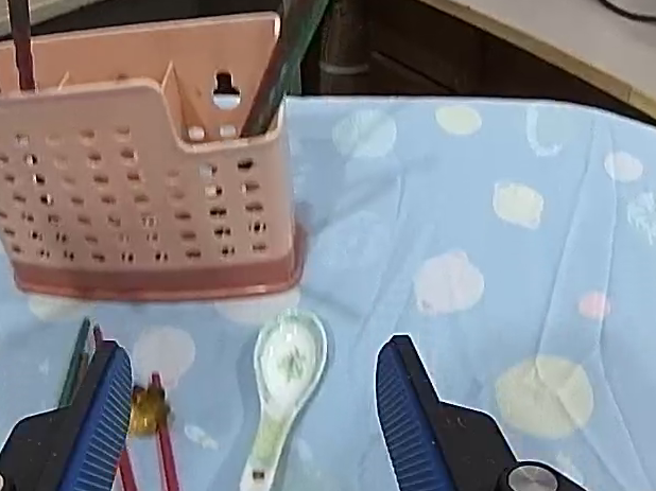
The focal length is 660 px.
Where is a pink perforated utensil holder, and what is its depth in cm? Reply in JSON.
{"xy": [117, 179], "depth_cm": 33.4}
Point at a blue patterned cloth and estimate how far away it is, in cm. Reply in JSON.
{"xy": [565, 270], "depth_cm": 35.4}
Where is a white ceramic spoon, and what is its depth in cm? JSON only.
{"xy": [293, 343], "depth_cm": 34.0}
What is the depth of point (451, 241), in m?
0.389
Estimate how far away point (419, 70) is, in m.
0.898
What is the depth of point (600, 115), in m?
0.451
